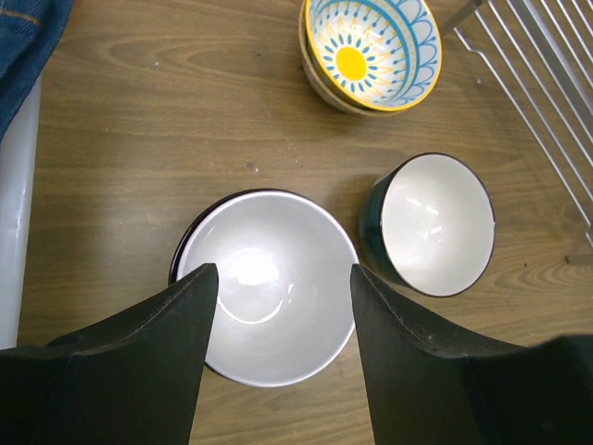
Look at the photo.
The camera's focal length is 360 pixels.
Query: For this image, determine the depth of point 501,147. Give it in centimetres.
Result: 39.8 cm
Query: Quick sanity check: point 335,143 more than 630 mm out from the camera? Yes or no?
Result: No
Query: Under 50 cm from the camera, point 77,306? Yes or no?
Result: Yes
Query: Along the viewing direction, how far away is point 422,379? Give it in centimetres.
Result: 6.4 cm
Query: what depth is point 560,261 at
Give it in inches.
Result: 16.2 in
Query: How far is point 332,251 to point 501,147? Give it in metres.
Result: 0.271 m
